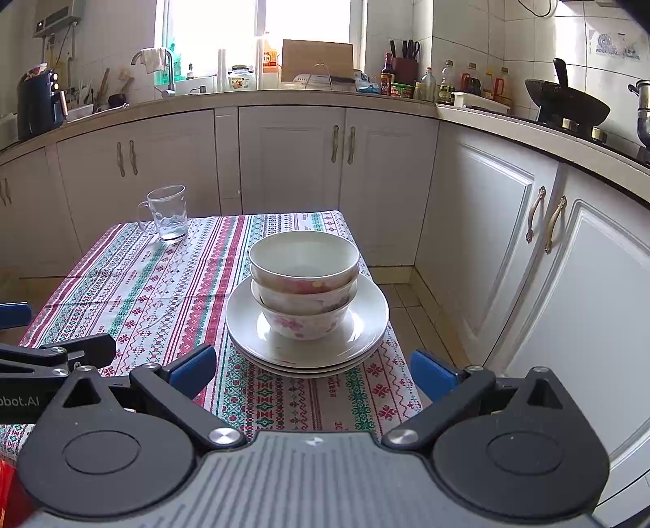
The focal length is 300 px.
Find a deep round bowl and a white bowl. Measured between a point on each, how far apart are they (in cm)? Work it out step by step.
Deep round bowl: pixel (285, 303), depth: about 26.9 cm
White bowl: pixel (303, 262), depth: about 33.1 cm
Gap across the image: about 4.2 cm
Depth gap = 33.1 - 26.9 = 6.2 cm
Total distance = sqrt(gap across the image^2 + depth gap^2) = sqrt(4.2^2 + 6.2^2) = 7.5 cm
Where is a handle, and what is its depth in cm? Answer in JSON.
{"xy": [542, 189], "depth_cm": 52.6}
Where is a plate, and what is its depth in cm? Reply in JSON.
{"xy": [364, 323], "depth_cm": 33.0}
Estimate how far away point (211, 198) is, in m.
1.088
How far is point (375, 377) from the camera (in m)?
0.304
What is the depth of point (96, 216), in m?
1.043
